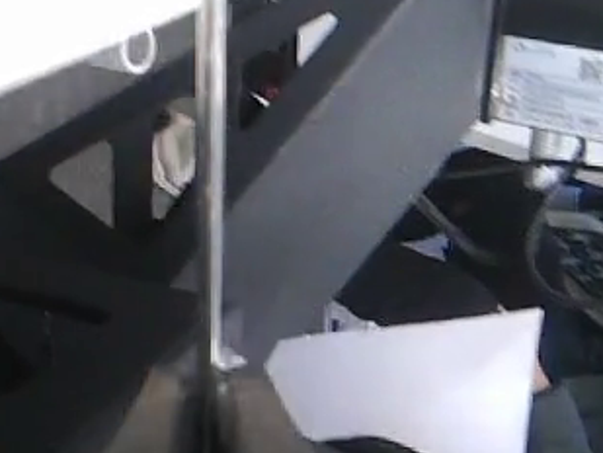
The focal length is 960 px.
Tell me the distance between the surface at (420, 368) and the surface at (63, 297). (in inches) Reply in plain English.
A straight line from the surface at (420, 368) to the surface at (63, 297) would be 4.3 inches long.
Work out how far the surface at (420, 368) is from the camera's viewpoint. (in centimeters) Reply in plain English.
The surface at (420, 368) has a depth from the camera of 29.2 centimeters.
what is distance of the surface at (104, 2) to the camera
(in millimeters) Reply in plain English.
From the lens, the surface at (104, 2) is about 213 millimeters away.
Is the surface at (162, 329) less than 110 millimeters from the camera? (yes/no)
no
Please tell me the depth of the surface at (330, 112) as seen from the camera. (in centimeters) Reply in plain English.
Looking through the camera, the surface at (330, 112) is about 39.9 centimeters away.
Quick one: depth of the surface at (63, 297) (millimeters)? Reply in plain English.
Looking through the camera, the surface at (63, 297) is about 287 millimeters away.
